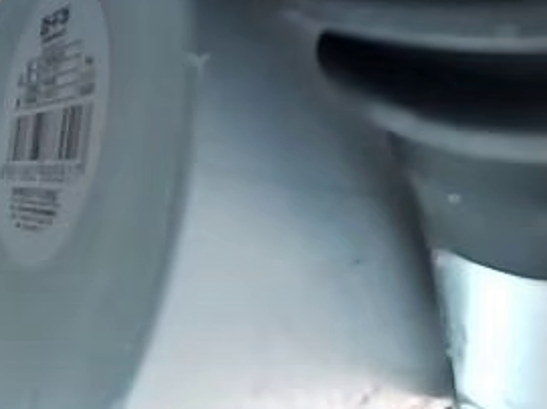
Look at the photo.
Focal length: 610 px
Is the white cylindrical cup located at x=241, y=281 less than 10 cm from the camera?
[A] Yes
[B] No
A
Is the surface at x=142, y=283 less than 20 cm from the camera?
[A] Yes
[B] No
A
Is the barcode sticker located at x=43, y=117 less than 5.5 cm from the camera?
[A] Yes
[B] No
B
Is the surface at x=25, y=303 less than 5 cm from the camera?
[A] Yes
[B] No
B
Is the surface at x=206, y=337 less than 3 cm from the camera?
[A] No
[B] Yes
A
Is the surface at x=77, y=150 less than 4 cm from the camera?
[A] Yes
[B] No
B
